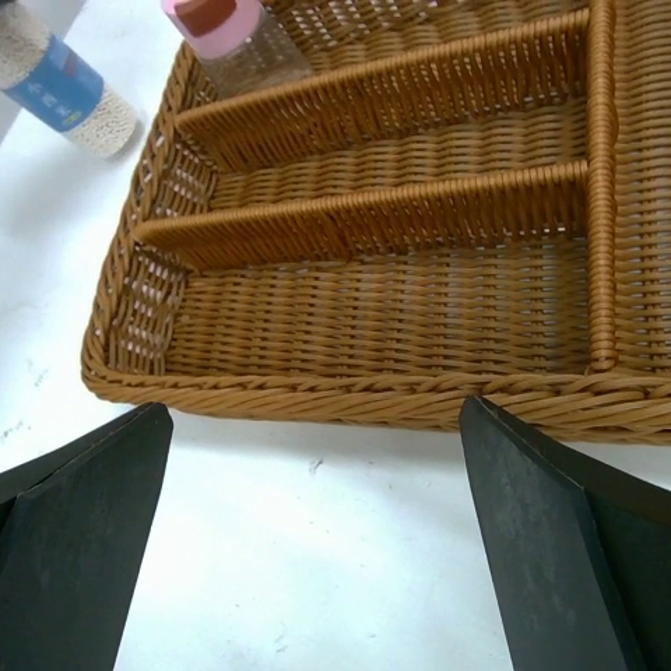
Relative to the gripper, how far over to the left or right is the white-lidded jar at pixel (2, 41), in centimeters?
22.5 cm to the left.
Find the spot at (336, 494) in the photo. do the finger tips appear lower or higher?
The finger tips are higher in the photo.
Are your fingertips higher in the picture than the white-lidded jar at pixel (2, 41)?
No.
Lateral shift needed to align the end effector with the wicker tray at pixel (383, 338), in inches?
About 1.3 in to the right.
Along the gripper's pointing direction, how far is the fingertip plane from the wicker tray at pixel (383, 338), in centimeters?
Still 10.5 cm.
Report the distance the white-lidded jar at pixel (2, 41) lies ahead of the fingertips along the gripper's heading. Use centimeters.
Close to 32.7 cm.
